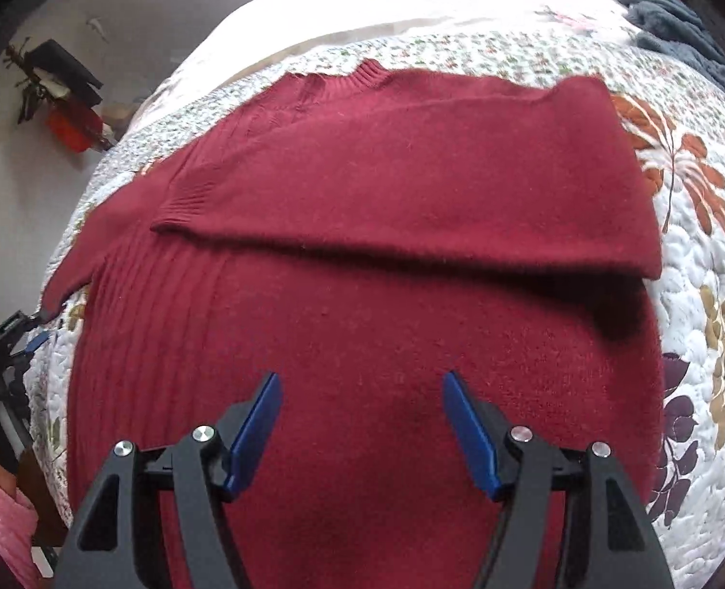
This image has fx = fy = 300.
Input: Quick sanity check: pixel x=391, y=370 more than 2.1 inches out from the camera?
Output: Yes
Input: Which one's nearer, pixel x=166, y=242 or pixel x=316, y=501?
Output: Pixel x=316, y=501
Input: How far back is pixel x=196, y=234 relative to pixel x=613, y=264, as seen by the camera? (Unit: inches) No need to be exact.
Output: Approx. 4 inches
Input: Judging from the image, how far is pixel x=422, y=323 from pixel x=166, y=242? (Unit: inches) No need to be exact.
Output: Approx. 9 inches
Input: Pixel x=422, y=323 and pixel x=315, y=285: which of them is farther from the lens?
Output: Pixel x=315, y=285
